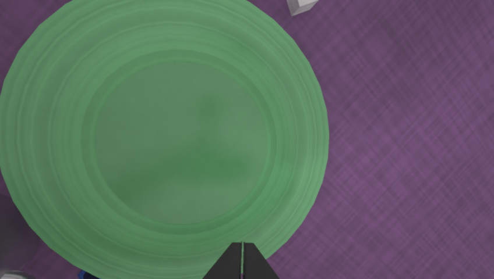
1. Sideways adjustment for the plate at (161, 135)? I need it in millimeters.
70 millimeters to the left to line up with the plate at (161, 135).
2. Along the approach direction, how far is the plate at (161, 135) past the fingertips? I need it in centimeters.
That'd be 5.7 centimeters.
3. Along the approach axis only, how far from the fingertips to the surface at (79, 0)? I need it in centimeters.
About 4.1 centimeters along the axis.
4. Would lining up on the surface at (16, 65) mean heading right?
No
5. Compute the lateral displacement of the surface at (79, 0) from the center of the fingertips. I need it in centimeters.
11.0 centimeters to the left, roughly.
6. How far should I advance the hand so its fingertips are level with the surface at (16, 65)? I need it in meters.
That'd be 0.030 meters.
